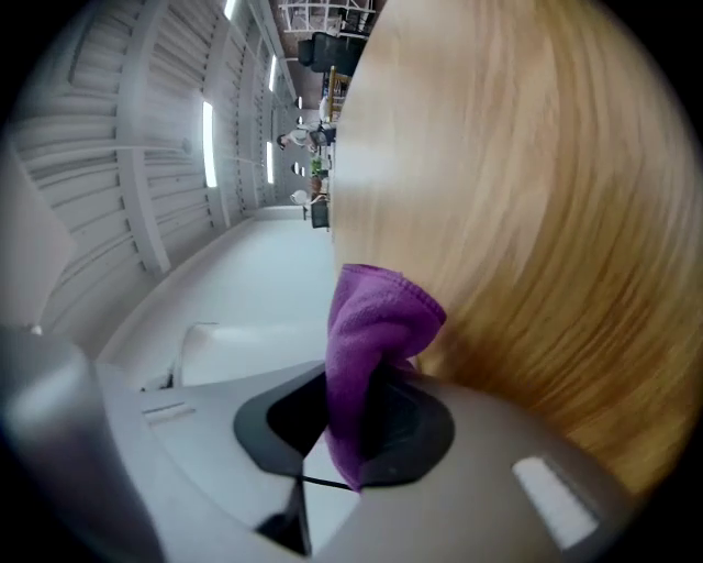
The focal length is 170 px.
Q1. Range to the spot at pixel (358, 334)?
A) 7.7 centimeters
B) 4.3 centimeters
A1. A) 7.7 centimeters

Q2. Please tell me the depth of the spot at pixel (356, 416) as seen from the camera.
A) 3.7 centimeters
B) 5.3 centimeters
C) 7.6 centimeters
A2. C) 7.6 centimeters

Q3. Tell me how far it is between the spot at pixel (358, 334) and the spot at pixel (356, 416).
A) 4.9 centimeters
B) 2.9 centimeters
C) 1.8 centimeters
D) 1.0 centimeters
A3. A) 4.9 centimeters

